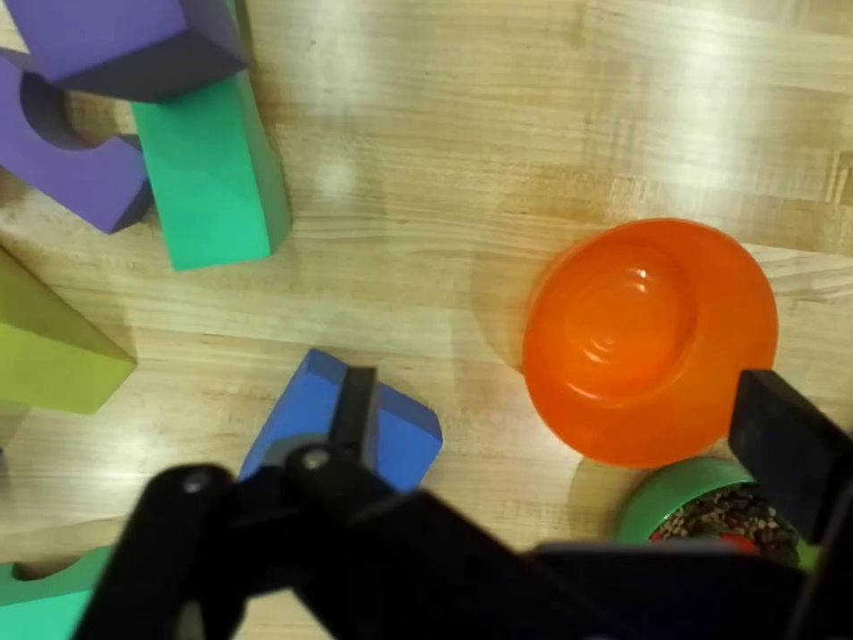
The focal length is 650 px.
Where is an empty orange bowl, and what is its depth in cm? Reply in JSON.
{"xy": [649, 338], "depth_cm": 34.6}
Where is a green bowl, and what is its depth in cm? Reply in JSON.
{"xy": [671, 494], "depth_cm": 33.5}
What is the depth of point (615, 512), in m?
0.377
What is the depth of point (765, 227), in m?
0.340
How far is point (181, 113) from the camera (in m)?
0.226
